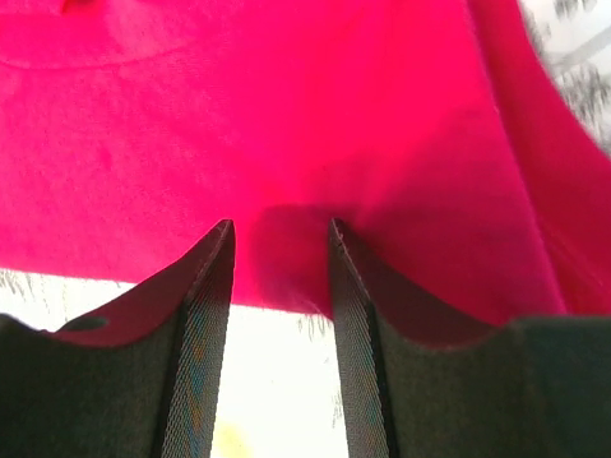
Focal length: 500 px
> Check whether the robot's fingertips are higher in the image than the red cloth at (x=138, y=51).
No.
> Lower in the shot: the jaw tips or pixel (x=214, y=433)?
Pixel (x=214, y=433).
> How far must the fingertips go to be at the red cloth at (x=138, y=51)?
88 mm.
